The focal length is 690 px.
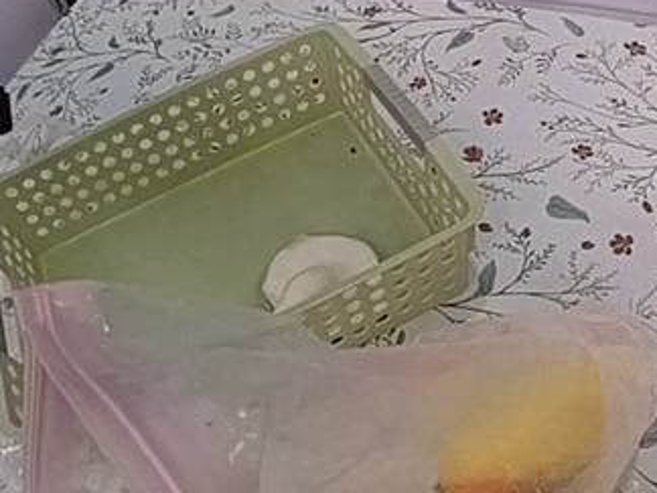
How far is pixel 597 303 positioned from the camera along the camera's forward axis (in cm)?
40.7

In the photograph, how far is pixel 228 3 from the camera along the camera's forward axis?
0.66 m

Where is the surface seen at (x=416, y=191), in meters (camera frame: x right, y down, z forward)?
(0.057, -0.035, 0.446)

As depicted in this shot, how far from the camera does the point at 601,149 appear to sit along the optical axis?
0.47m

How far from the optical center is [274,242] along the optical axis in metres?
0.48

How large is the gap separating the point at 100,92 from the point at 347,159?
0.27m

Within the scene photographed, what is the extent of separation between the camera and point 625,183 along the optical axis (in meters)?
0.45

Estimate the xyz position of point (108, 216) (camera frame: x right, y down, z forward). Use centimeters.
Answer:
(-16.6, -2.3, 50.4)

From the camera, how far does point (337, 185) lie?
0.50 metres

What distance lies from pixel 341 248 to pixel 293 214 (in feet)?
0.17

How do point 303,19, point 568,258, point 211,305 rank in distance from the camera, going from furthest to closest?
point 303,19 → point 211,305 → point 568,258

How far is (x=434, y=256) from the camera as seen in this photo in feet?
1.23

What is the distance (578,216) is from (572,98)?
4.33 inches

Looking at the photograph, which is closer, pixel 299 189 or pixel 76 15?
pixel 299 189

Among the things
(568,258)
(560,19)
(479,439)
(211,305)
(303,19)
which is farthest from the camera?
(303,19)

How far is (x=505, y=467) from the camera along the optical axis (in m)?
0.28

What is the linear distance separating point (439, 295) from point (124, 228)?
0.24 metres

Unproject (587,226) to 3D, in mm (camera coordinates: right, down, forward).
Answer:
(172, -13, 439)

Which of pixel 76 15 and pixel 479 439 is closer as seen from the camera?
pixel 479 439

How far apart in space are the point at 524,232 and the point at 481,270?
0.133 feet

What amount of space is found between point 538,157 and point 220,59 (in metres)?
0.30

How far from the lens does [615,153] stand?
46.6cm

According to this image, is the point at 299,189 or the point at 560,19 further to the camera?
the point at 560,19
